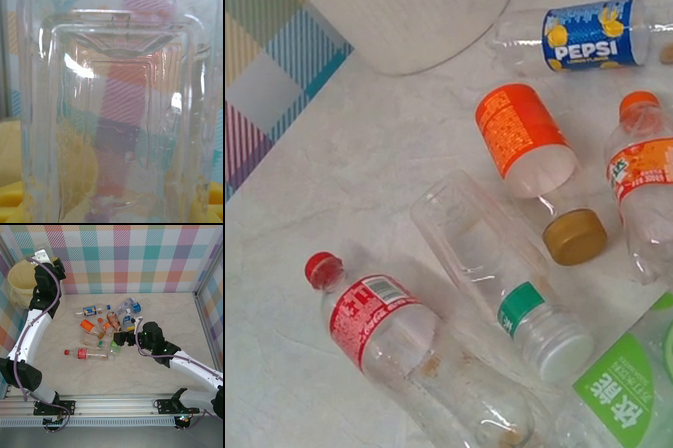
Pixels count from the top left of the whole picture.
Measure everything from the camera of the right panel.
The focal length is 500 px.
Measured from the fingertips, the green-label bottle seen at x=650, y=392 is 18.4 cm away.
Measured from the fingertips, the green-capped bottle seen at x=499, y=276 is 24.6 cm away.
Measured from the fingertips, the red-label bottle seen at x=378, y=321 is 25.2 cm away.
